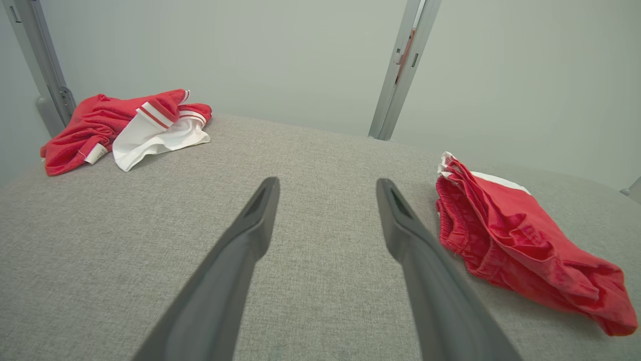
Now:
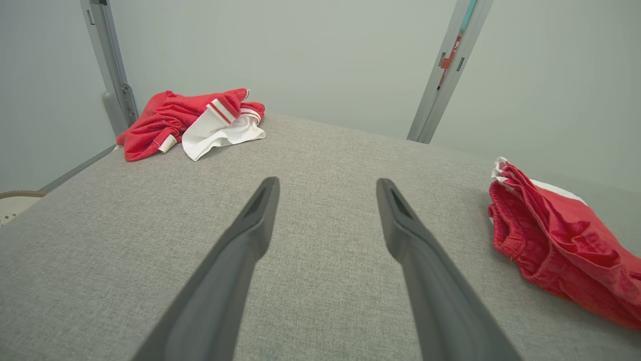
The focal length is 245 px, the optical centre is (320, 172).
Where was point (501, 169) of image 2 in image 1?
[446, 164]
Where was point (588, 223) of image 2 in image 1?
[524, 216]
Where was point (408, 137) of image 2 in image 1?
[370, 134]
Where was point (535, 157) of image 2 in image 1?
[488, 148]
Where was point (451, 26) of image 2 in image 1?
[404, 22]
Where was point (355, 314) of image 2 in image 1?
[295, 328]
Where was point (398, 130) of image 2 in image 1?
[356, 127]
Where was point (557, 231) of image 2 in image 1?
[496, 225]
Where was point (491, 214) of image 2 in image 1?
[438, 209]
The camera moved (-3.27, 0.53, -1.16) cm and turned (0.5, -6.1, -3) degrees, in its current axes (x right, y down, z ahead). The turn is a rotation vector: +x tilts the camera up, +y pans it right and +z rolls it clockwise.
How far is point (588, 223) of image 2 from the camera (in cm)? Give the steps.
Match in image 1: (524, 216)
Lens distortion: too large to triangulate
Estimated depth ≈ 19.1 cm
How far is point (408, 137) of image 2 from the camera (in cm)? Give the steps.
Match in image 1: (370, 134)
Lens distortion: small
Without the rotation = (370, 134) rotated by (-0.5, 6.1, 3) degrees = (400, 139)
Parallax in x = 400 − 408 = -8 px, too small to triangulate
Estimated depth ≈ 77.2 cm
